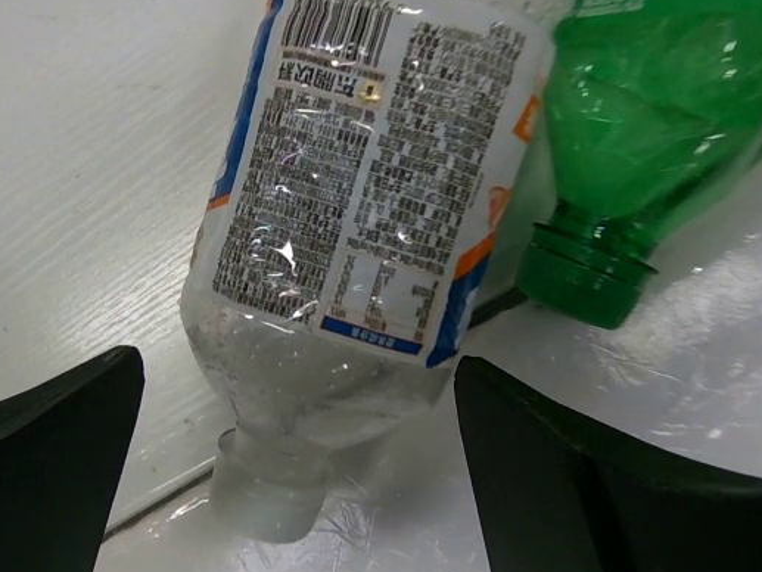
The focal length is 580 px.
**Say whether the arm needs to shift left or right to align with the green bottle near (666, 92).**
Hmm, right.

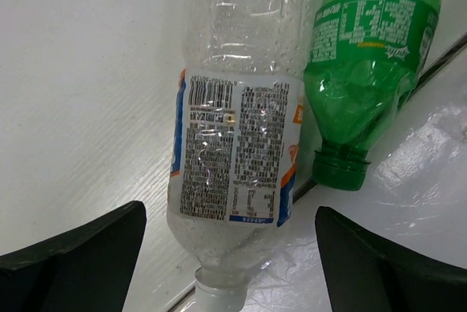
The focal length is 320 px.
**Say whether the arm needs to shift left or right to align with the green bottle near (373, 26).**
Hmm, right.

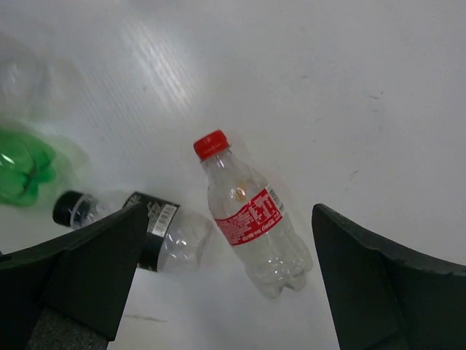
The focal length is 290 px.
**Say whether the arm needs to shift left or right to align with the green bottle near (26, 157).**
Hmm, left.

